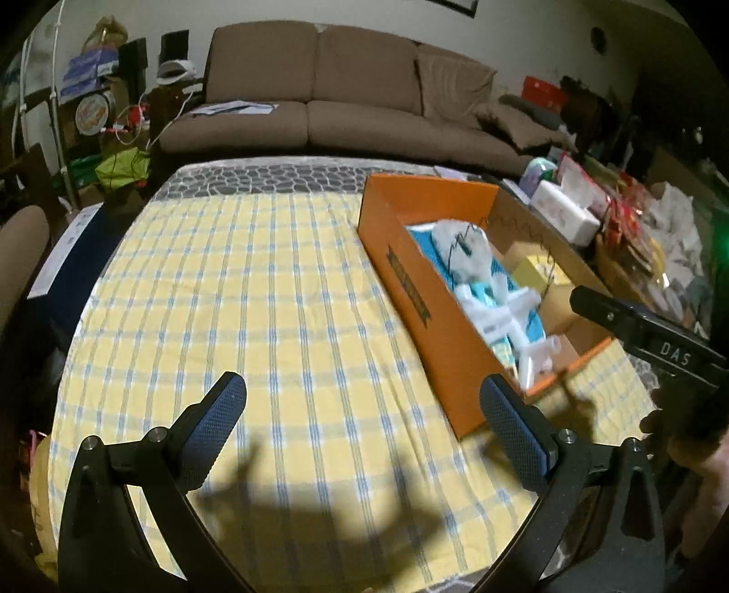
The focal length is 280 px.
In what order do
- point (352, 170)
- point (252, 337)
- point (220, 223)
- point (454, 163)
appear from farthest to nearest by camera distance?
point (454, 163), point (352, 170), point (220, 223), point (252, 337)

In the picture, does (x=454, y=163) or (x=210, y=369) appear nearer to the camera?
(x=210, y=369)

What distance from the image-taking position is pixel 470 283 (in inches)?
12.34

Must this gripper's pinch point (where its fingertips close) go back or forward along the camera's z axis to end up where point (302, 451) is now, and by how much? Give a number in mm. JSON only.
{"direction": "forward", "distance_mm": 55}

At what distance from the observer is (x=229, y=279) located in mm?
292

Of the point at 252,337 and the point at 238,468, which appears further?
the point at 252,337

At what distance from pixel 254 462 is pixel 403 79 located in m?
1.783

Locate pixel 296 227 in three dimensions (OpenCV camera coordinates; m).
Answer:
(-0.092, -0.093, 0.377)

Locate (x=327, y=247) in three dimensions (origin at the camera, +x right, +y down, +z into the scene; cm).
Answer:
(-4.5, -5.9, 35.5)

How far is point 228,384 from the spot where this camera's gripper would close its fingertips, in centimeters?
6.3

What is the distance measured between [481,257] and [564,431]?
30.4cm

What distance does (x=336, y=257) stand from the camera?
0.343 m

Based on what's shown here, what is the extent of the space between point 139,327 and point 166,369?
6.7cm

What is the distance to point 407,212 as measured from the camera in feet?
1.266

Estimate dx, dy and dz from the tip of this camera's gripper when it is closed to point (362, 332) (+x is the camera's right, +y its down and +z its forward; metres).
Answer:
(0.001, 0.002, 0.140)

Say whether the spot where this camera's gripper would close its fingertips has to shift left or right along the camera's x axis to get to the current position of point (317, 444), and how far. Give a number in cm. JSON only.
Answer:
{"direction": "left", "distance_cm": 3.4}

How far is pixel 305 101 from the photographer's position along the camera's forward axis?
1.238 metres

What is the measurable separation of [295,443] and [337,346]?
97 mm

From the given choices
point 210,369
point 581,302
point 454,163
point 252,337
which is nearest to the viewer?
point 581,302

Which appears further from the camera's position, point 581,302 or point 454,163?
point 454,163

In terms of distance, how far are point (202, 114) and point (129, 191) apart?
0.505 metres

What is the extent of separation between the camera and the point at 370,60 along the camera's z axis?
1178 mm

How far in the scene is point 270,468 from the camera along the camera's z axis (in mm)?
171

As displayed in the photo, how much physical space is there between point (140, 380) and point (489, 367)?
28.7cm

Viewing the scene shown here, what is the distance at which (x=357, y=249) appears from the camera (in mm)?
360

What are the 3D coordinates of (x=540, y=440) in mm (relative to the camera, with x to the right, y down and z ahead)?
(51, 41, 60)

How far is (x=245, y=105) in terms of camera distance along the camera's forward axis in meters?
0.950
